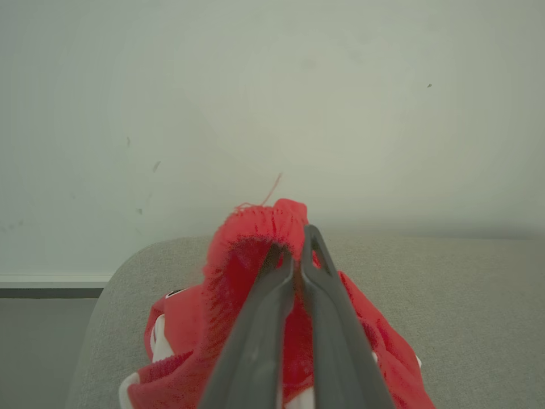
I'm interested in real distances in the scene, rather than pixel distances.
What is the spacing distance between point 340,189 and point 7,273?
62.9cm

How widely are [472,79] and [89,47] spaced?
18.06 inches

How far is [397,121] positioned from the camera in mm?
380

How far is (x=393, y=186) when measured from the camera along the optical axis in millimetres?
458

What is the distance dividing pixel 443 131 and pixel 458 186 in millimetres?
126

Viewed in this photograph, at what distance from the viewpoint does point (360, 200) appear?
0.479 metres

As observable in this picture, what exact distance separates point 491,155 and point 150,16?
507 mm

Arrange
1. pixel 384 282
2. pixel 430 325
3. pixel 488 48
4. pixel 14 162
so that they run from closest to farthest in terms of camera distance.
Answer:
pixel 430 325 < pixel 384 282 < pixel 488 48 < pixel 14 162

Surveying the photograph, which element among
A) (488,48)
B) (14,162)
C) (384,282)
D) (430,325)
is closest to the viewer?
(430,325)

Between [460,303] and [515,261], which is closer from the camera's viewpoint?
[460,303]

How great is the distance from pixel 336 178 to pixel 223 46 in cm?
24.0

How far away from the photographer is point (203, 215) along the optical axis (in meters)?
0.498

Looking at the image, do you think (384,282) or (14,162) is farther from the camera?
(14,162)

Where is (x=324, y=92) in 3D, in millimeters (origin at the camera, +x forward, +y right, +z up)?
(356, 68, 143)

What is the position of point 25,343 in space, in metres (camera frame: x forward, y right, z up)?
(0.499, -0.434, -0.244)

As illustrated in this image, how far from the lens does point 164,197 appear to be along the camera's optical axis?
46.2 centimetres

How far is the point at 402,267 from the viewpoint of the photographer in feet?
0.960

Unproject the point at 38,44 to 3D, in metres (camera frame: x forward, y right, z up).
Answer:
(0.320, -0.247, 0.169)

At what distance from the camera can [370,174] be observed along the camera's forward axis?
0.442m

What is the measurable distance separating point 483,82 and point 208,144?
1.257 ft

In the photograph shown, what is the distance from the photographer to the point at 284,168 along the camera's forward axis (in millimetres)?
434

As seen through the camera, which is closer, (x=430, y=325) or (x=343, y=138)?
(x=430, y=325)

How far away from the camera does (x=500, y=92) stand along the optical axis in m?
0.347
